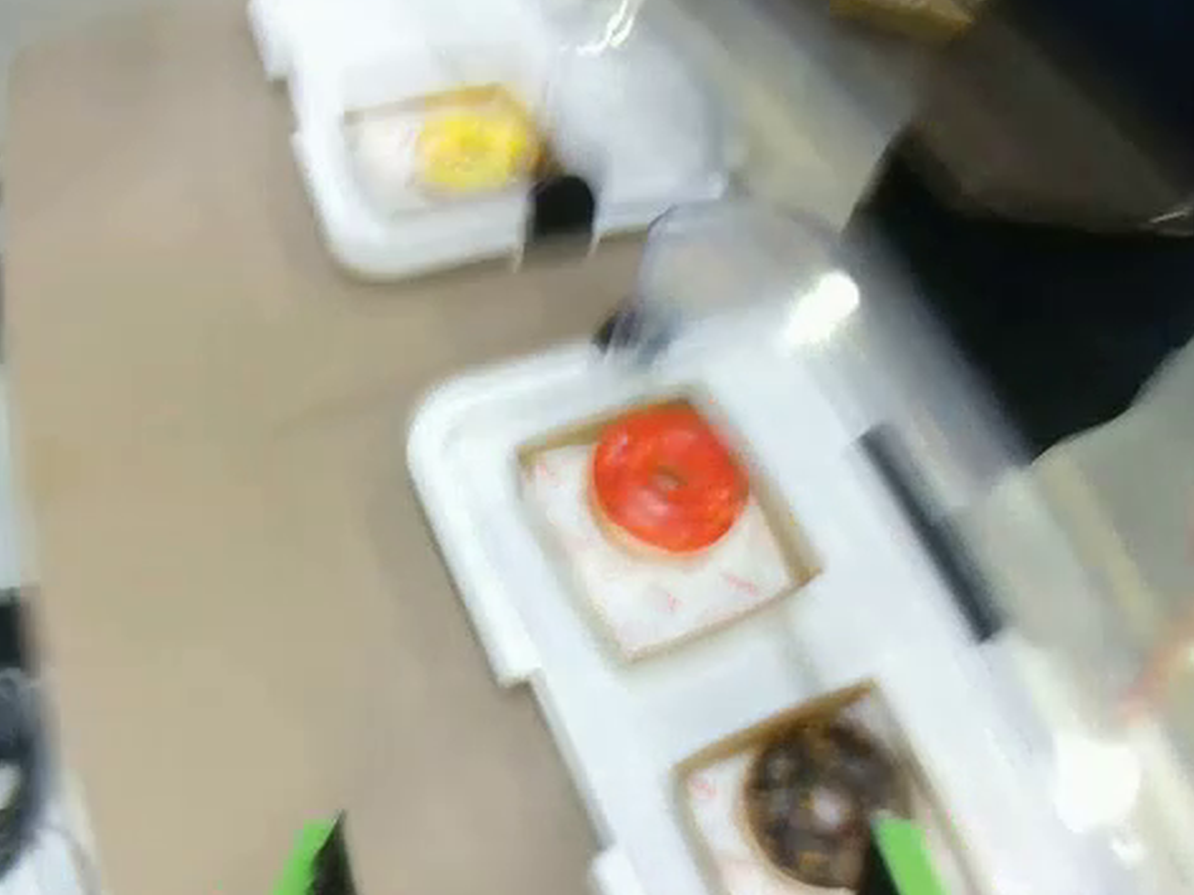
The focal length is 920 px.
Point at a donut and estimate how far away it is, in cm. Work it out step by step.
Position in the image: (669, 484)
Opposite edges: (610, 426), (721, 536)
Size in the image = √((721 − 610)² + (536 − 426)²) = 156 px
Actual size ≈ 8.9 cm
Distance from the camera = focal length × actual size ÷ size in the image = 920 × 8.9 ÷ 156 = 52.5 cm
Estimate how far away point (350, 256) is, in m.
0.566
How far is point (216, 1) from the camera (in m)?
0.712
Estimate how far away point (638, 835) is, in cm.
45.1
